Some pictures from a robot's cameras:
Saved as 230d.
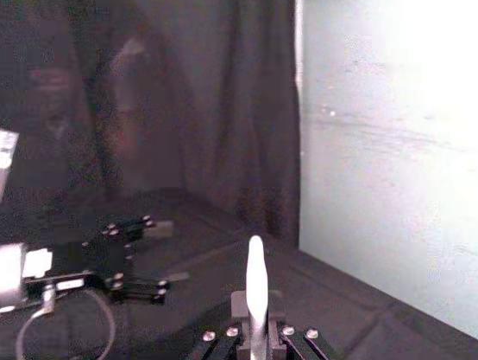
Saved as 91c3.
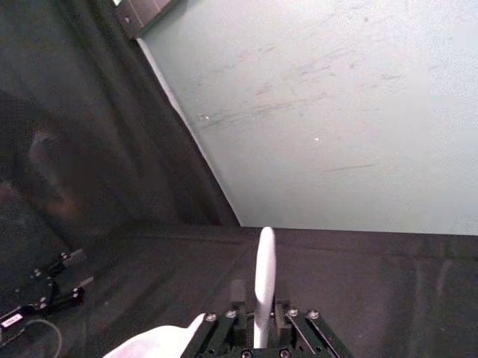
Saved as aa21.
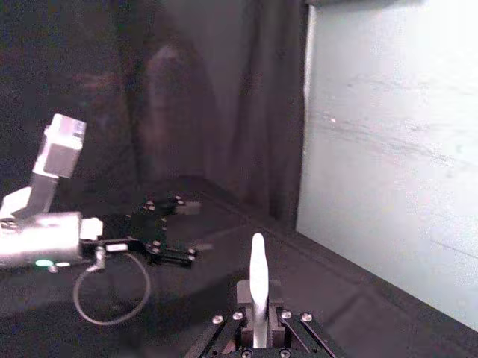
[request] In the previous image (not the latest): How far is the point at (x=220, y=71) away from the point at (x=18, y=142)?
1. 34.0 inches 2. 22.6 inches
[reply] 2. 22.6 inches
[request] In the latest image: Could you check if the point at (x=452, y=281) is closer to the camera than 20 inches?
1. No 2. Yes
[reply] 1. No
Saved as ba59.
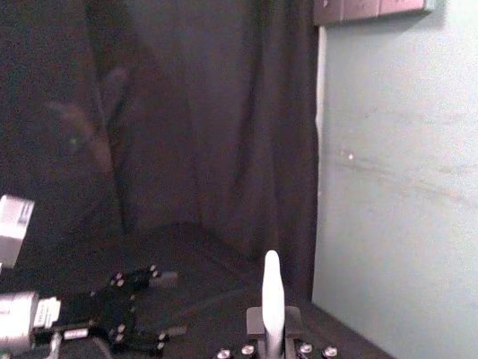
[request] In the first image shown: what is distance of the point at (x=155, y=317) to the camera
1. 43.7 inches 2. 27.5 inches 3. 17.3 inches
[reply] 3. 17.3 inches
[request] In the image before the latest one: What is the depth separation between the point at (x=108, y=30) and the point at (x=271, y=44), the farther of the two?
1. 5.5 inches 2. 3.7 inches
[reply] 1. 5.5 inches
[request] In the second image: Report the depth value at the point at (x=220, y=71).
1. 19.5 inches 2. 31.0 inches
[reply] 2. 31.0 inches
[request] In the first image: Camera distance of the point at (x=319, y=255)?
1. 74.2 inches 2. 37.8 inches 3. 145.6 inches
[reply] 2. 37.8 inches
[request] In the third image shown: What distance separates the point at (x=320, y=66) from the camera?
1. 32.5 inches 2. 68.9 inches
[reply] 1. 32.5 inches
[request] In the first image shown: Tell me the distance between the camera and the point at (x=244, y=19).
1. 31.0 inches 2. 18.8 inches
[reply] 1. 31.0 inches
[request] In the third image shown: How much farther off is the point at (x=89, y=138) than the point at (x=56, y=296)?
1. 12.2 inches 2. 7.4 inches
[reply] 1. 12.2 inches
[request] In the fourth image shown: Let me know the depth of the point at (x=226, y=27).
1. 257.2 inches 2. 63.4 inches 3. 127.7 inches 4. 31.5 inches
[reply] 4. 31.5 inches
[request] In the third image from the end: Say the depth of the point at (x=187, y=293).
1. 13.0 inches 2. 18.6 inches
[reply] 2. 18.6 inches
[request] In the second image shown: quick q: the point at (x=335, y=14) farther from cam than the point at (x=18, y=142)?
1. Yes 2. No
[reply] 2. No
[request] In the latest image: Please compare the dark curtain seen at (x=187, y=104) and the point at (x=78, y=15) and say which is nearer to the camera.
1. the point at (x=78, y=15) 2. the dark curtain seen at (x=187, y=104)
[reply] 1. the point at (x=78, y=15)
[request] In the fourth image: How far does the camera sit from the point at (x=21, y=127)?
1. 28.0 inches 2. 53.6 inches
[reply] 1. 28.0 inches
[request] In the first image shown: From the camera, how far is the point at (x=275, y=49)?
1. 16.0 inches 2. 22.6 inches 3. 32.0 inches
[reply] 3. 32.0 inches
